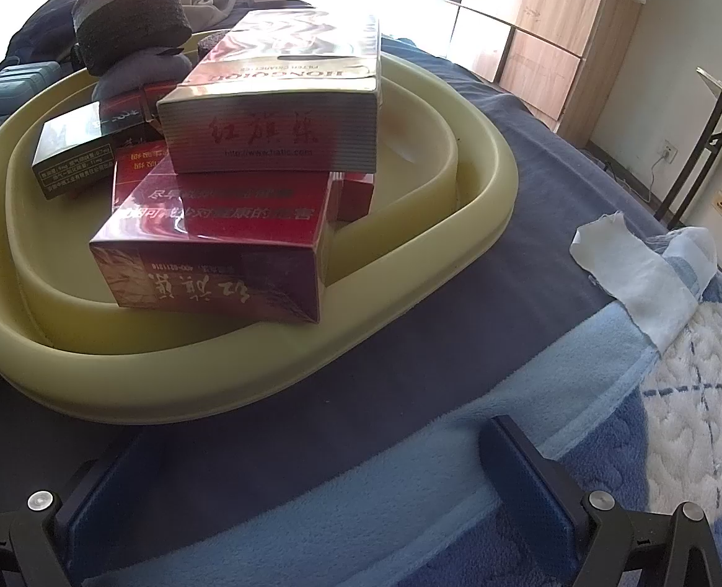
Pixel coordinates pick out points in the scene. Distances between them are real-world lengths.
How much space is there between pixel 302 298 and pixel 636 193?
7.182 feet

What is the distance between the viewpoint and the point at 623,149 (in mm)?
1658

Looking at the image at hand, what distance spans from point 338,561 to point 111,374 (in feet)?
0.31

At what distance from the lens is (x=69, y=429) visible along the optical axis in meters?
0.12

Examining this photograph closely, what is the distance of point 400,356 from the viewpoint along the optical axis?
17.0cm

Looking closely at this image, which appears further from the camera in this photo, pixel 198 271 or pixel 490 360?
pixel 490 360

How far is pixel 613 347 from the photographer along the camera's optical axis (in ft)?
0.60

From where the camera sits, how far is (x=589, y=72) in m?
1.39

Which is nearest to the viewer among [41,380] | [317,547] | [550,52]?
[41,380]

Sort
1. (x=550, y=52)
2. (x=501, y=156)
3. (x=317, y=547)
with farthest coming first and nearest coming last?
1. (x=550, y=52)
2. (x=501, y=156)
3. (x=317, y=547)

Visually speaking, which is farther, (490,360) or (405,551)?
(490,360)

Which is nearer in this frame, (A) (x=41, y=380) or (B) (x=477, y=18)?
(A) (x=41, y=380)

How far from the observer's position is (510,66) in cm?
165.5

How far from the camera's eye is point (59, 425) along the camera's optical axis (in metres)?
0.12

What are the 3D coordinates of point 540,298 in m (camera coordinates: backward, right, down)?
(-0.208, 0.104, 0.002)

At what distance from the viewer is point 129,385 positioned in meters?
0.09

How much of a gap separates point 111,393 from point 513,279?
0.664 ft

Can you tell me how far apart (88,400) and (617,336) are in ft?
0.81

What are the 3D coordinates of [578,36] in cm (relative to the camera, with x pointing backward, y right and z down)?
(-127.1, 102.7, -116.1)

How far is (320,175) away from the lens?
111 mm

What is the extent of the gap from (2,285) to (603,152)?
237.8cm

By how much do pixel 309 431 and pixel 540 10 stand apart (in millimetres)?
2072

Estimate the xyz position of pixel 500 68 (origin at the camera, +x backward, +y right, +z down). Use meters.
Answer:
(-1.710, 0.764, -1.178)
